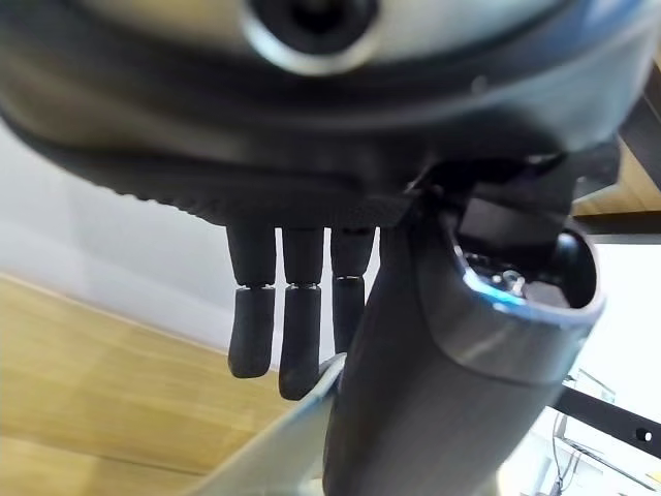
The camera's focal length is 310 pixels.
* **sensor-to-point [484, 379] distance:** 5 cm.
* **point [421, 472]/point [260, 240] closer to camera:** Point [421, 472].
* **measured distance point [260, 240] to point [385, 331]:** 8 cm.
